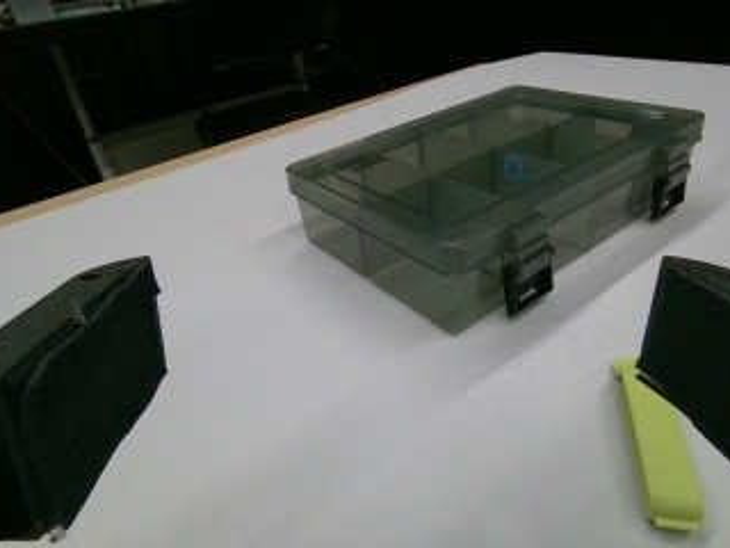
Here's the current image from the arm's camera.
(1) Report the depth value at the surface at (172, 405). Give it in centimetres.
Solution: approximately 19.7 centimetres
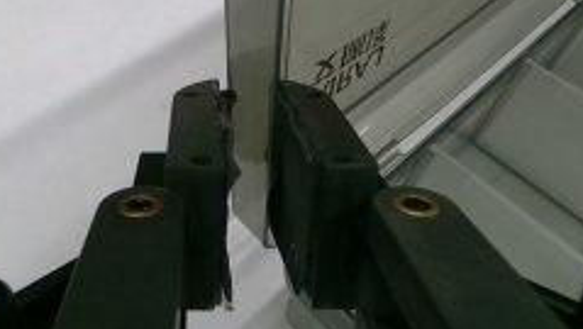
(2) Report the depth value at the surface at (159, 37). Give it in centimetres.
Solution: approximately 21.0 centimetres
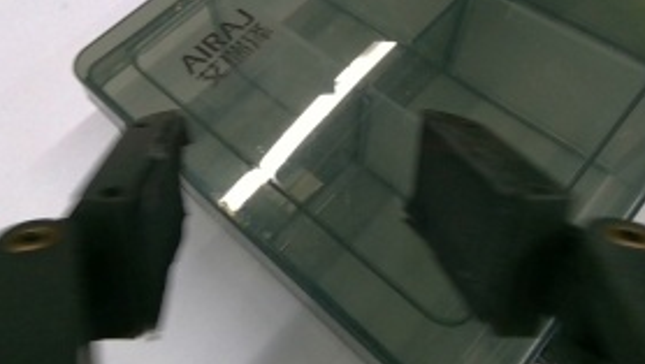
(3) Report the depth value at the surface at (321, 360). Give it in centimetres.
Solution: approximately 14.6 centimetres
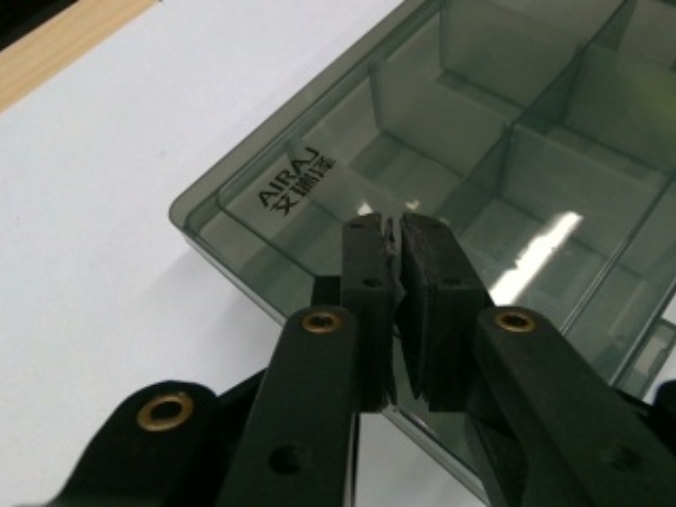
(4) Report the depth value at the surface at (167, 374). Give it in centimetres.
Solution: approximately 17.7 centimetres
